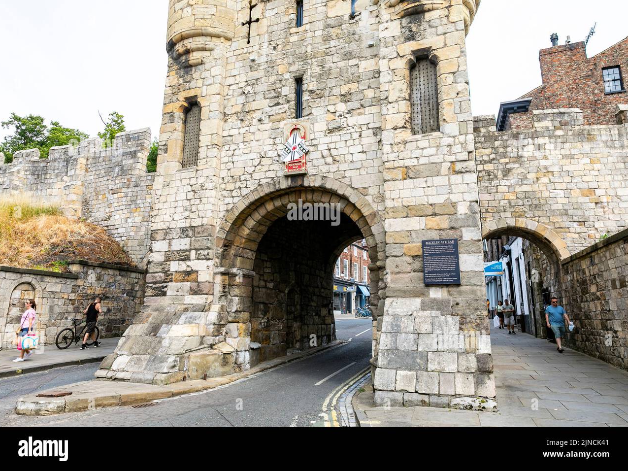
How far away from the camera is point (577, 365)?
29.0ft

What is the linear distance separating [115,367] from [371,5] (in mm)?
9542

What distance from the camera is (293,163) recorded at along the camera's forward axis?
8773mm

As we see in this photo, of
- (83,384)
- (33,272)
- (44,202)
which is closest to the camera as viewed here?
(83,384)

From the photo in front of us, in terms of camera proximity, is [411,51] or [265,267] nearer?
[411,51]

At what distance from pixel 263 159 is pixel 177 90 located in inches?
133

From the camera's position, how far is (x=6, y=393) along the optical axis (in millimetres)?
6508

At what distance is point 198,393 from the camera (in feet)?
22.5

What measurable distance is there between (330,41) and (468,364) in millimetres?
7568

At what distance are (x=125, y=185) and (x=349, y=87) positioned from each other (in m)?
13.2

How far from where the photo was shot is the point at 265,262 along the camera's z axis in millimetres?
10788

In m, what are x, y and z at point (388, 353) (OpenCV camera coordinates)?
(1.21, 1.91, 6.32)

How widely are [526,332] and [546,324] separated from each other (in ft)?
20.0

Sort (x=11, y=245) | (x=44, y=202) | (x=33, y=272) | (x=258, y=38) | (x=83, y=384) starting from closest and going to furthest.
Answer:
(x=83, y=384), (x=258, y=38), (x=33, y=272), (x=11, y=245), (x=44, y=202)

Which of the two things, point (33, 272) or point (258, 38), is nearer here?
point (258, 38)

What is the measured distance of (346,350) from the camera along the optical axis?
13.1 metres

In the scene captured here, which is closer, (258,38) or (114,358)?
(114,358)

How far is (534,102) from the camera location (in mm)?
20023

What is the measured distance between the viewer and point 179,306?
876 cm

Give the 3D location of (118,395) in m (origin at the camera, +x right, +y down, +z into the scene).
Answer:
(-3.02, 2.47, 6.03)

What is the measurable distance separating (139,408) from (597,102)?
2314cm

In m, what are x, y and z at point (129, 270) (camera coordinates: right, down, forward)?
(-7.25, 1.39, 15.38)

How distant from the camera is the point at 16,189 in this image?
760 inches
